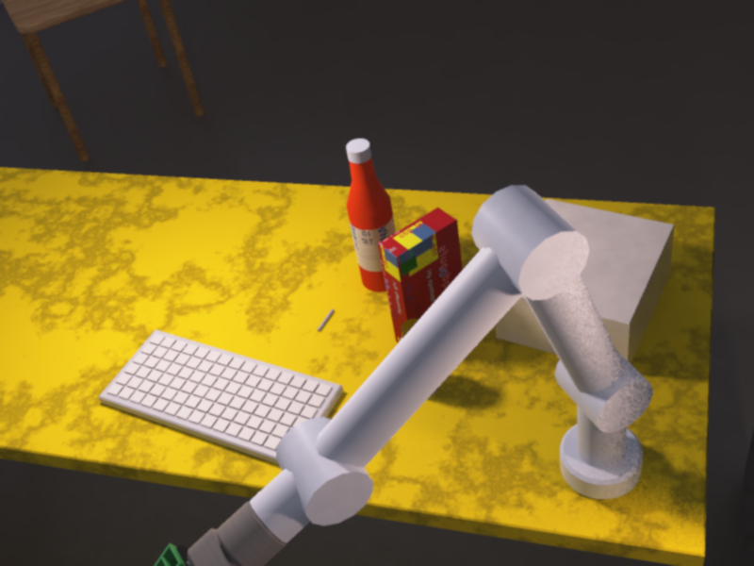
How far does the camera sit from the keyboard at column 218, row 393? 1.23 m.
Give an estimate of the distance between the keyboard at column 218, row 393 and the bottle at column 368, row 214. 0.30 m.
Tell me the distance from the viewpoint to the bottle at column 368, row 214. 1.25 m.
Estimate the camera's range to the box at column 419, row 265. 1.17 m.
